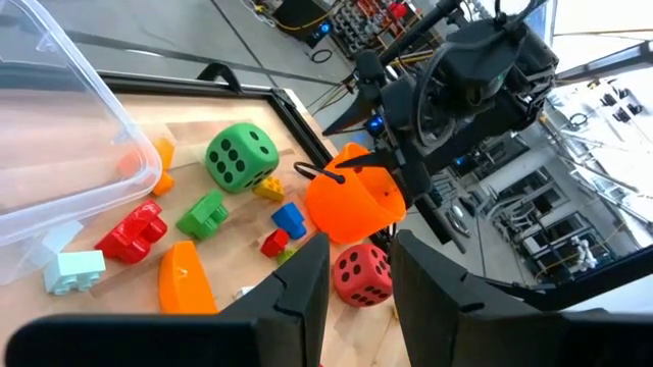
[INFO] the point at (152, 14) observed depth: 247.2 centimetres
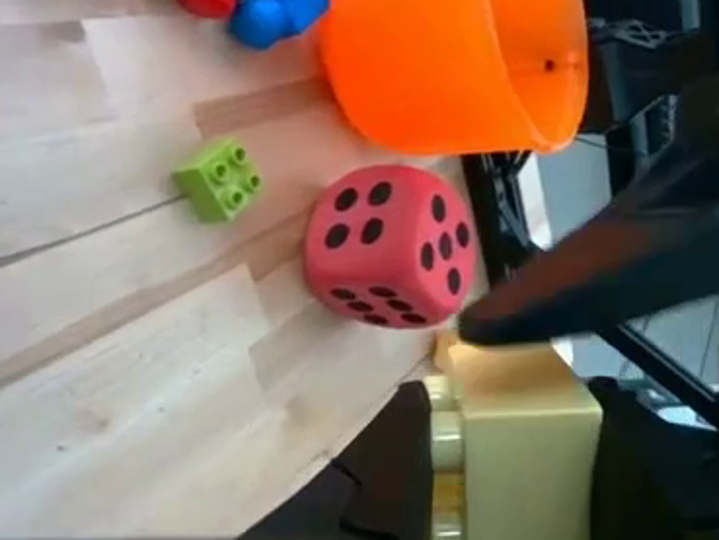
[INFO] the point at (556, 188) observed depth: 80.5 centimetres
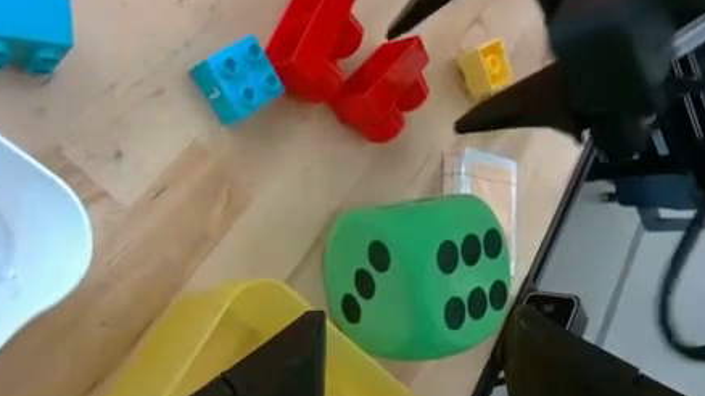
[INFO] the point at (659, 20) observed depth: 21.9 centimetres
